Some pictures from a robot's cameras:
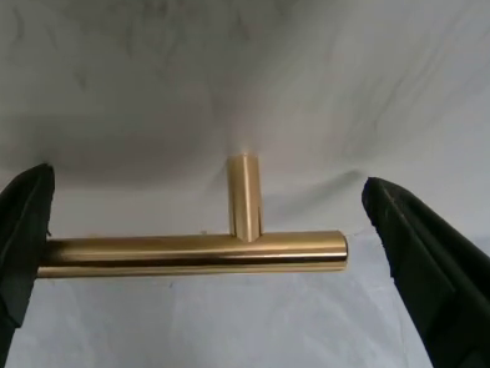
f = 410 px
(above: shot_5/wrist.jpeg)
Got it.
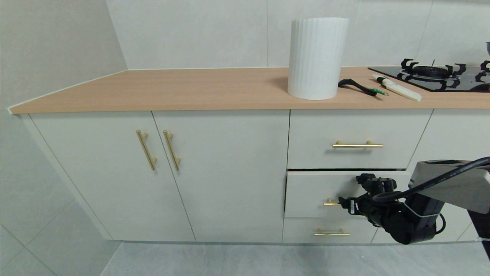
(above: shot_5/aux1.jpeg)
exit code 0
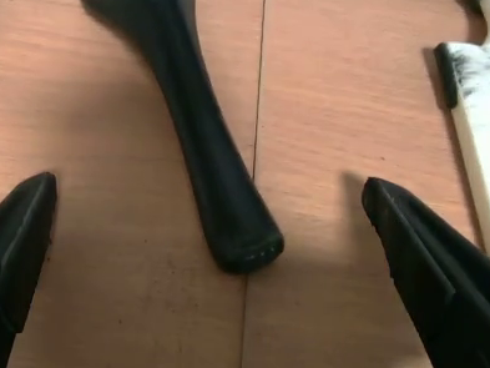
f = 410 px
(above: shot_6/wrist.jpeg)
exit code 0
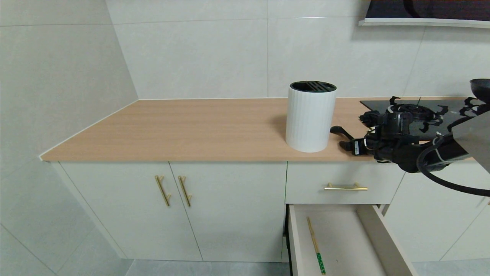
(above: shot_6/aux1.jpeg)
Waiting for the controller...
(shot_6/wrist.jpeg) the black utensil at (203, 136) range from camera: 0.142m
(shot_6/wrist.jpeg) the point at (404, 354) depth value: 0.134m
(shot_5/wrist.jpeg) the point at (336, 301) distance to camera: 0.521m
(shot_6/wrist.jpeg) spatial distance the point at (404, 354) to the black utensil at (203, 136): 0.095m
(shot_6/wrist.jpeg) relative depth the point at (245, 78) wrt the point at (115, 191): 0.031m
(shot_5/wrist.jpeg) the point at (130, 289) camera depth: 0.493m
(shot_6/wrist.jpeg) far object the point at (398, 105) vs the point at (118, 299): the point at (398, 105)
